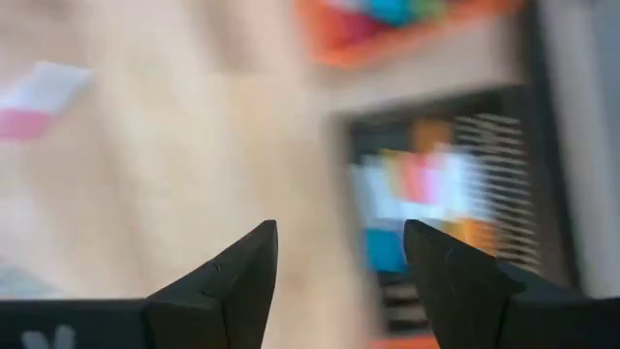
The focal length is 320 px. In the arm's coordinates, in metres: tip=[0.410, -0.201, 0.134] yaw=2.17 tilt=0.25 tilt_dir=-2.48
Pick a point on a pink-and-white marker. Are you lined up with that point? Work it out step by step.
Pink-and-white marker: pixel (37, 97)
Where the gripper would land: (327, 178)
Offset right in the image: about -0.234 m
Offset up in the image: about 0.064 m
Image right, in the arm's axes = (cos(yaw), sin(yaw)) = (cos(2.17), sin(2.17)) = (-0.564, 0.826)
Image up, in the arm's axes = (-sin(yaw), cos(yaw)) = (-0.826, -0.564)
Move = offset right * image right + offset up * image up = -0.234 * (-0.564, 0.826) + 0.064 * (-0.826, -0.564) = (0.079, -0.229) m
Target = tip + move = (0.410, -0.201) + (0.079, -0.229) = (0.489, -0.430) m
Length of the move = sqrt(0.079^2 + (-0.229)^2) = 0.242 m
Lined up (within 0.02 m)? 0.242 >= 0.02, so no
